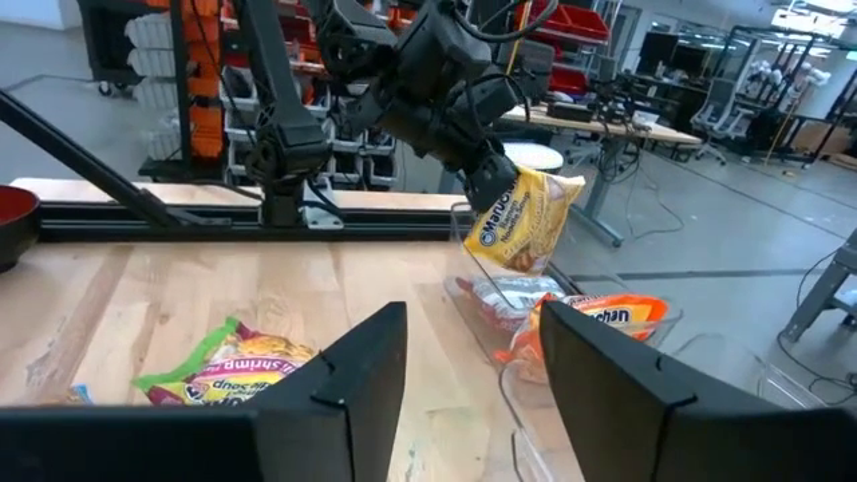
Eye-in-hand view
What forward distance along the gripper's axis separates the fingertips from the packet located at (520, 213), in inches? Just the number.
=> 13.2
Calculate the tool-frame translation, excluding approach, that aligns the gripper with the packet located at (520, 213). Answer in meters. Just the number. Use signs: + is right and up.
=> +0.082, -0.073
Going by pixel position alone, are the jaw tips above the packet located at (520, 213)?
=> no
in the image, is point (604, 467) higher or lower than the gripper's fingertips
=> lower
